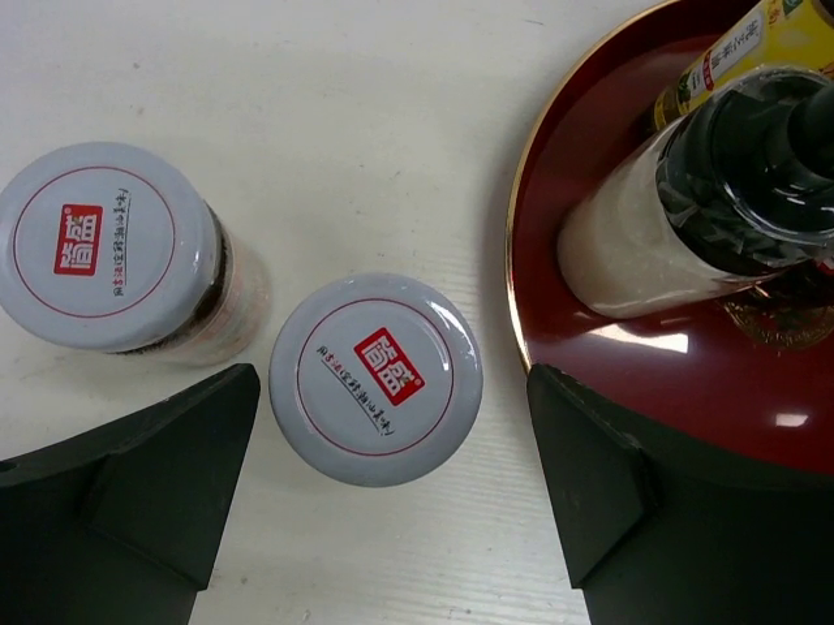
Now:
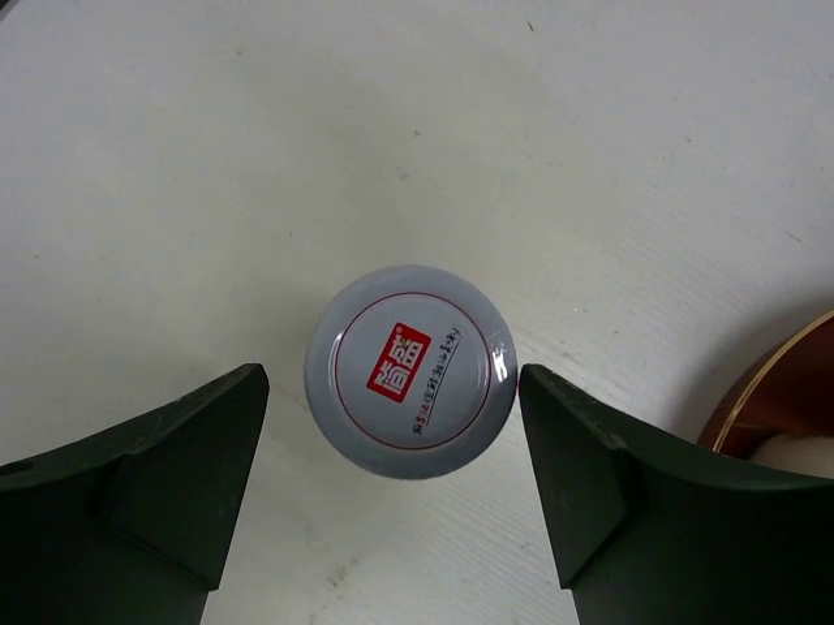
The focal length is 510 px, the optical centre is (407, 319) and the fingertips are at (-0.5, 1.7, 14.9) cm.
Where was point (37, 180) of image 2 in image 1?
out of view
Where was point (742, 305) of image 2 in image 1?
[508, 101]
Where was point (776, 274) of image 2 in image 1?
[529, 61]
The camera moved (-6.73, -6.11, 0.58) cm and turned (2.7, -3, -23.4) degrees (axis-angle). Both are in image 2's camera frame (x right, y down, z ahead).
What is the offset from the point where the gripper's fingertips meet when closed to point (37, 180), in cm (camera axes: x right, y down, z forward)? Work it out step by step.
Same point in image 1: out of view, so can't triangulate
Depth ≈ 23.7 cm
Right of the camera ≈ -17.5 cm
Down from the camera ≈ -6.6 cm
Offset = (right, down, depth) - fingertips = (-17.5, -6.6, 23.7) - (-0.5, 1.7, 14.9) = (-17.0, -8.3, 8.8) cm
Between the fingers? no
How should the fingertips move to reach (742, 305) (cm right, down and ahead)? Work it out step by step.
Same point in image 1: (508, 101)
Lens distortion: small
With the camera's turn undone = (508, 101) rotated by (-2.7, 3, 23.4) degrees = (607, 188)
Parallax in x = 607 - 742 = -135 px
Pixels from centre = 607 - 407 = 200 px
Depth = (focal length * move right - pixels from centre * move ahead) / parallax = (510 * (-6.73) - 200 * 0.58) / (-135) = (-3432.3 - 116) / (-135) = -3548.3 / (-135) = 26.3 cm
Right of the camera ≈ 17.5 cm
Down from the camera ≈ -0.8 cm
Offset = (right, down, depth) - fingertips = (17.5, -0.8, 26.3) - (-0.5, 1.7, 14.9) = (18.0, -2.5, 11.4) cm
Between the fingers? no
